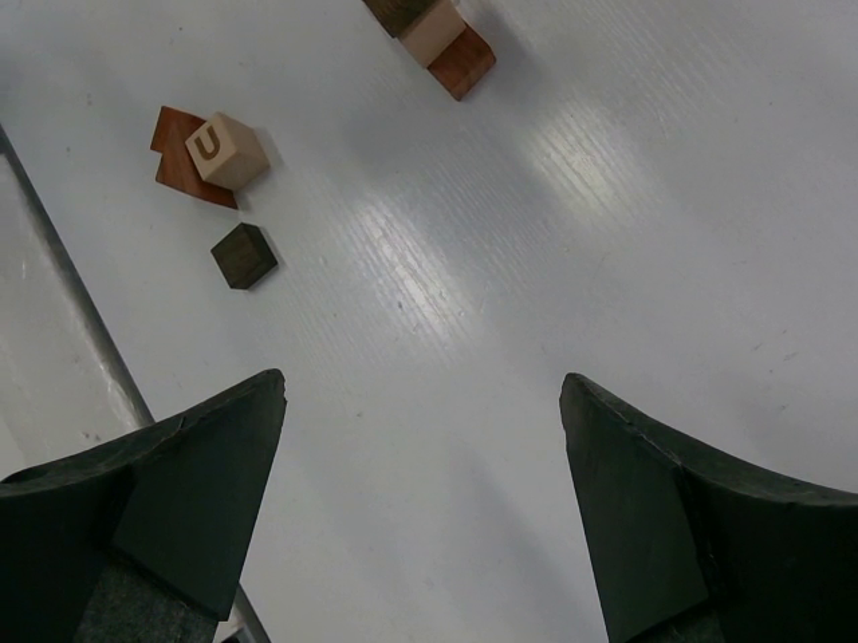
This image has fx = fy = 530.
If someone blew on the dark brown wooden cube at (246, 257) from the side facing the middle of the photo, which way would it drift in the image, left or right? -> left
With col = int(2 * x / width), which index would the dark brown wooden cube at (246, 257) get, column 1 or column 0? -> column 0
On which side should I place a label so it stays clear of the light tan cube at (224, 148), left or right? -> right
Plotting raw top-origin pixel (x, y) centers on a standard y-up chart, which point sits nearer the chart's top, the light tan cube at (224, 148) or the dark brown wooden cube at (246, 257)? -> the dark brown wooden cube
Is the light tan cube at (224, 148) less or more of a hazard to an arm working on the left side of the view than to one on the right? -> more
